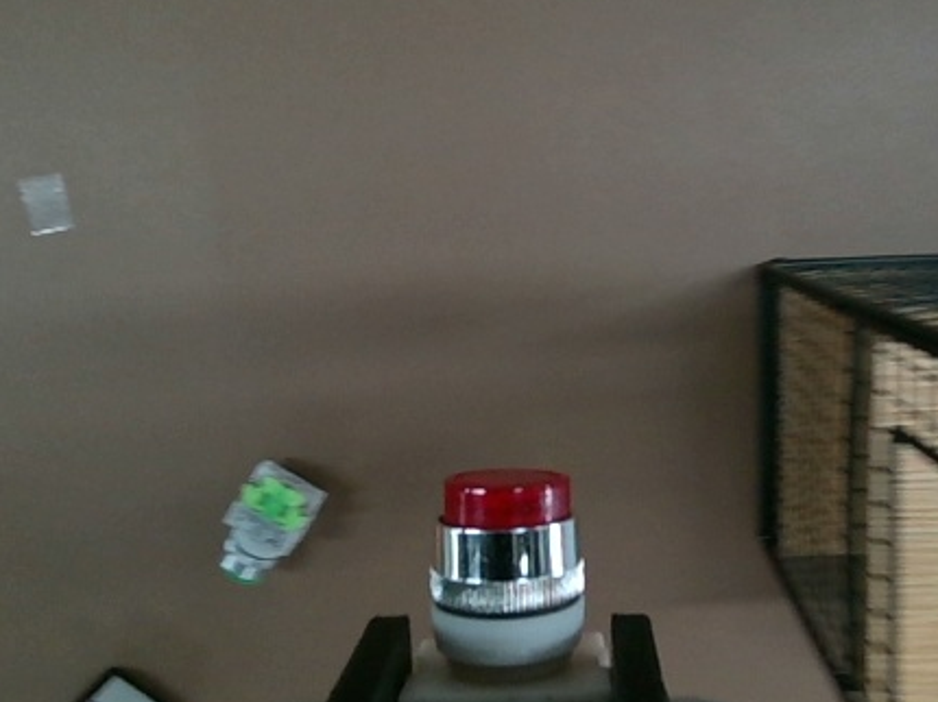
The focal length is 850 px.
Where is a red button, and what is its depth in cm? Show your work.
Location: (500, 498)
Edge pixels: (446, 499), (568, 499)
Span in pixels = 568 - 446 = 122 px
Real span ≈ 2.2 cm
Distance from the camera = focal length * real span / span in pixels = 850 * 2.2 / 122 = 15.3 cm
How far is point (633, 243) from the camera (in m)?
0.442
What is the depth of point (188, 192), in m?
0.445
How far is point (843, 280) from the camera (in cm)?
38.7
